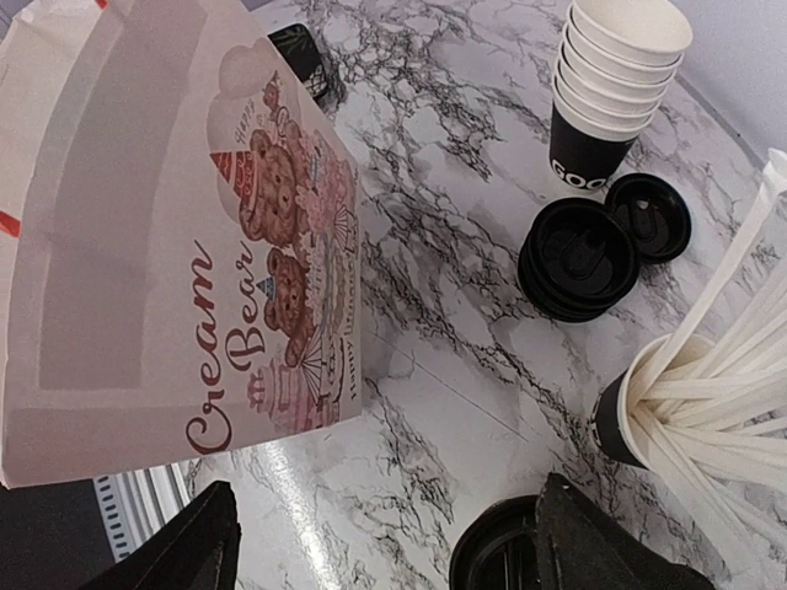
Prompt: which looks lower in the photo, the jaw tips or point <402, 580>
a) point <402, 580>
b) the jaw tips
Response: a)

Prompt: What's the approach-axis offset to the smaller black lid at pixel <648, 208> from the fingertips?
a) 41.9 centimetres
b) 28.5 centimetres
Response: b)

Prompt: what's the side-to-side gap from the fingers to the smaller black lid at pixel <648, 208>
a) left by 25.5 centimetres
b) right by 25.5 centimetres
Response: b)

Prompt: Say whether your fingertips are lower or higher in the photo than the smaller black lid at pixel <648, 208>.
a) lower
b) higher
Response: a)

